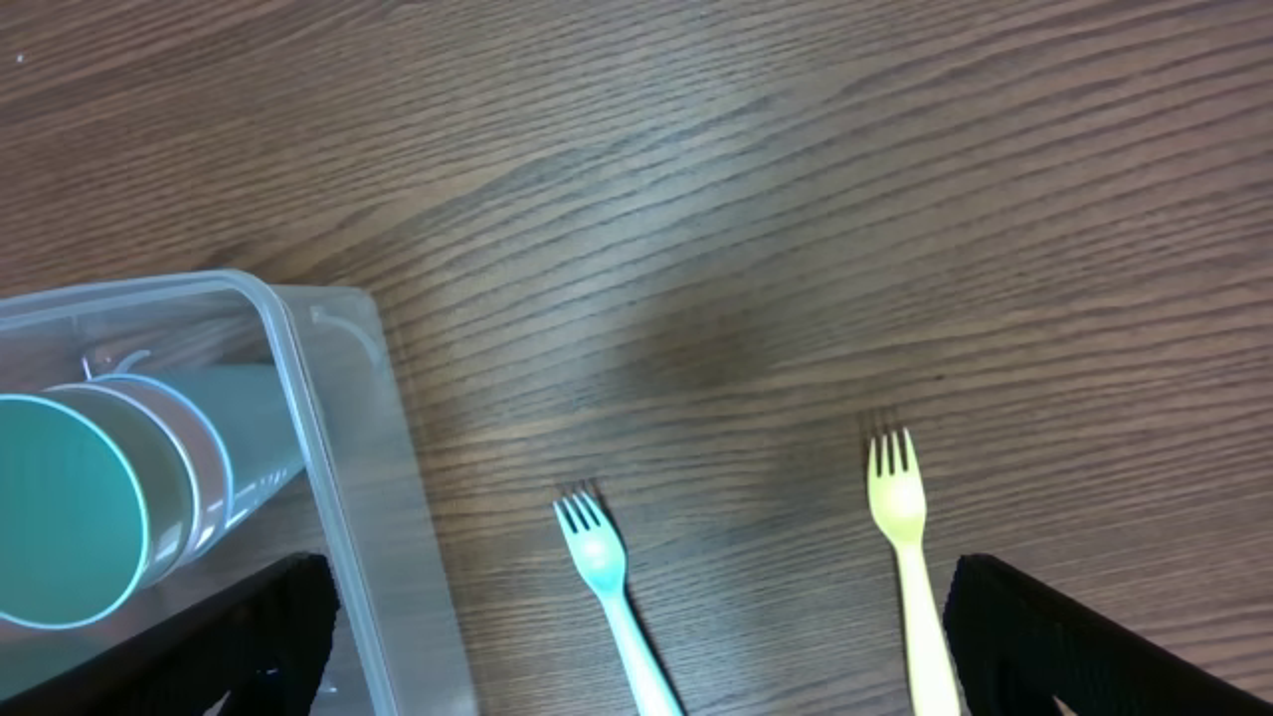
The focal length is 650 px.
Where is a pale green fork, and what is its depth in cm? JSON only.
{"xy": [896, 486], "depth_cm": 30.1}
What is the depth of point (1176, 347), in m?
0.29
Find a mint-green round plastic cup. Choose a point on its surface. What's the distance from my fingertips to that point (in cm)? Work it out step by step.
Where the fingertips would meet: at (629, 592), depth ~ 9.5 cm
Mint-green round plastic cup: at (72, 504), depth ~ 21.0 cm
Ahead = object depth - fingertip depth = 21.0 - 9.5 = 11.5 cm
Right of the fingertips ~ -18.4 cm
Down from the fingertips ~ 1.4 cm
Distance = sqrt(ahead**2 + right**2 + down**2) = sqrt(11.5**2 + (-18.4)**2 + 1.4**2) = 21.7 cm
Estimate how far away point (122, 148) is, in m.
0.31
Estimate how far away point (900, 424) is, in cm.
30.3
